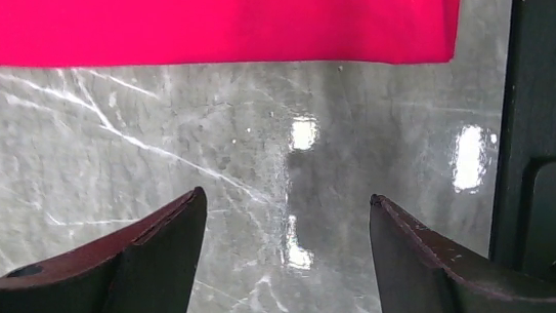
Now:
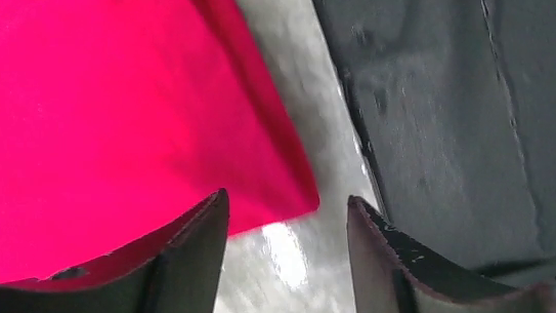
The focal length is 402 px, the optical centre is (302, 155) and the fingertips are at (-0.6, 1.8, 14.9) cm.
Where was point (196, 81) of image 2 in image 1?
out of view
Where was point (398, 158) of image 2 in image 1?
[546, 19]
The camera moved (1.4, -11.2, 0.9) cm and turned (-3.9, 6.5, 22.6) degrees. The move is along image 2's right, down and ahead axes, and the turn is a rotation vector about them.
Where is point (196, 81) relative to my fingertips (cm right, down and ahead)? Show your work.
Match in image 1: out of view, so can't triangulate
Depth by eye ~ 17.4 cm
Right of the camera = (x - centre x) * depth / focal length = (196 - 302) * 17.4 / 402 = -4.6 cm
Down from the camera = (y - centre y) * depth / focal length = (81 - 155) * 17.4 / 402 = -3.2 cm
From the fingertips = (right, down, depth) - fingertips = (-4.6, -3.2, 17.4) - (-0.6, 1.8, 14.9) = (-4.0, -5.0, 2.5) cm
Between the fingers? no
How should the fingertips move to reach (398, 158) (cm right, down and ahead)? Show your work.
Match in image 1: (546, 19)
Lens distortion: small
Corrected for the turn = (546, 19) rotated by (3.9, -6.5, -22.6) degrees = (422, -78)
Disparity in y = -78 - 158 = -236 px
Pixels from centre = -78 - 155 = -233 px
Depth = (focal length * move down - pixels from centre * move ahead) / disparity = (402 * (-11.2) - (-233) * 0.9) / (-236) = (-4502.4 - (-209.7)) / (-236) = -4292.7 / (-236) = 18.2 cm
Right of the camera = (x - centre x) * depth / focal length = (398 - 302) * 18.2 / 402 = 4.3 cm
Down from the camera = (y - centre y) * depth / focal length = (158 - 155) * 18.2 / 402 = 0.1 cm
From the fingertips = (right, down, depth) - fingertips = (4.3, 0.1, 18.2) - (-0.6, 1.8, 14.9) = (4.9, -1.7, 3.3) cm
Between the fingers? no
